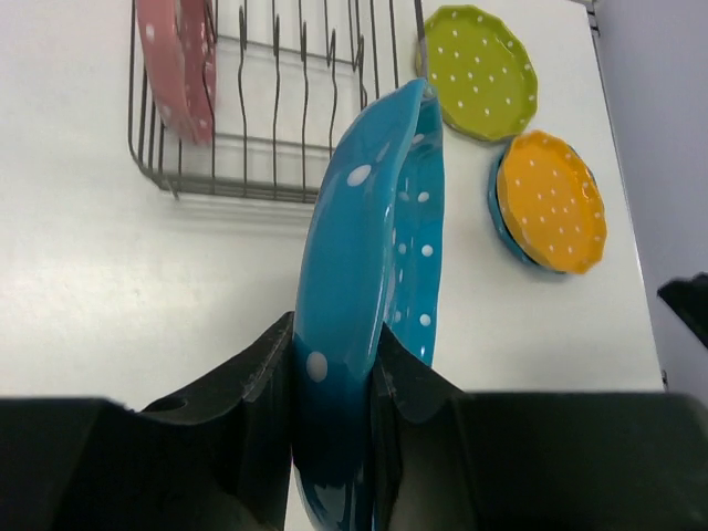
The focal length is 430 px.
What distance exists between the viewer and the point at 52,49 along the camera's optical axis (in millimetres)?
394

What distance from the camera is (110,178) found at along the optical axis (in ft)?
1.293

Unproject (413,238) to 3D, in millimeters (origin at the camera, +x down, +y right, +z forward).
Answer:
(-18, 34, 228)

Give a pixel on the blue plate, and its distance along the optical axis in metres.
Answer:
(372, 232), 0.109 metres

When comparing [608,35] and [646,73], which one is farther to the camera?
[608,35]

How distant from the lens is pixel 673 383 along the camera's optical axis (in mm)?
648

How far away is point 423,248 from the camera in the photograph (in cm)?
23.1

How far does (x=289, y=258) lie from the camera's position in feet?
1.470

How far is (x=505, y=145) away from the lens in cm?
59.5

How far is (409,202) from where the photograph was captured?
8.75 inches

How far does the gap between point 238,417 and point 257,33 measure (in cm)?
50.7

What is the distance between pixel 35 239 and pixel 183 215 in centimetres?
12.1

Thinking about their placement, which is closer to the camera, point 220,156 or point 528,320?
point 220,156

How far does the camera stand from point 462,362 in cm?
50.7

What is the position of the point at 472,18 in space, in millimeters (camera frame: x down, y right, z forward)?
(-354, 172, 596)

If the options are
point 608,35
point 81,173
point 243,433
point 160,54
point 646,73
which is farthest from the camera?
point 608,35

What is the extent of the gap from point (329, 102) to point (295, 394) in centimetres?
44.5

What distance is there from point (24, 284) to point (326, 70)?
1.233 feet
